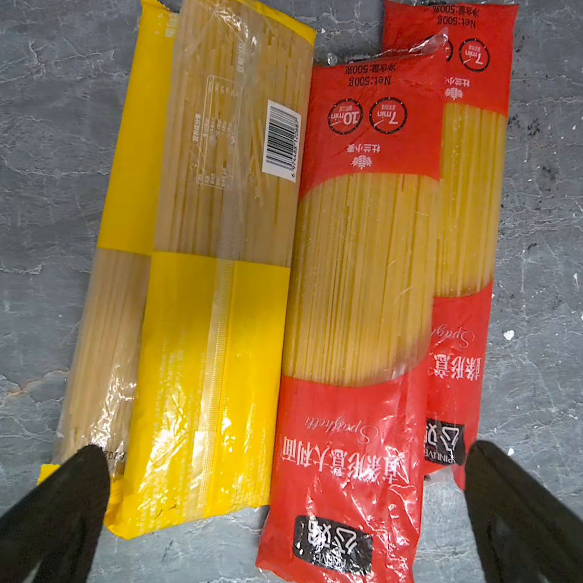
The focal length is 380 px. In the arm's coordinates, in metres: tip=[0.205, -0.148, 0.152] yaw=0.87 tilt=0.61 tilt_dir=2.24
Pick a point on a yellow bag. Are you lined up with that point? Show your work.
Yellow bag: at (196, 471)
Going straight down, the gripper lands at: (260, 387)
Error right in the picture ~ -0.031 m
Error up in the picture ~ -0.035 m
Picture right, in the arm's axes = (cos(yaw), sin(yaw)) = (cos(0.87), sin(0.87)) = (0.645, 0.764)
Picture up, in the arm's axes = (-sin(yaw), cos(yaw)) = (-0.764, 0.645)
Move = error right * picture right + error up * picture up = -0.031 * (0.645, 0.764) + (-0.035) * (-0.764, 0.645) = (0.007, -0.046) m
Goal = tip + move = (0.205, -0.148) + (0.007, -0.046) = (0.212, -0.194) m
Length of the move = sqrt(0.007**2 + (-0.046)**2) = 0.047 m
Lined up (within 0.02 m)? 0.047 >= 0.02, so no
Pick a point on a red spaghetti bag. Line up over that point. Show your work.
Red spaghetti bag: at (478, 50)
Going straight down, the gripper lands at: (260, 387)
Error right in the picture ~ 0.136 m
Error up in the picture ~ 0.191 m
Picture right, in the arm's axes = (cos(yaw), sin(yaw)) = (cos(0.87), sin(0.87)) = (0.645, 0.764)
Picture up, in the arm's axes = (-sin(yaw), cos(yaw)) = (-0.764, 0.645)
Move = error right * picture right + error up * picture up = 0.136 * (0.645, 0.764) + 0.191 * (-0.764, 0.645) = (-0.058, 0.227) m
Goal = tip + move = (0.205, -0.148) + (-0.058, 0.227) = (0.147, 0.079) m
Length of the move = sqrt((-0.058)**2 + 0.227**2) = 0.234 m
Lined up already (within 0.02 m)? 0.234 >= 0.02, so no
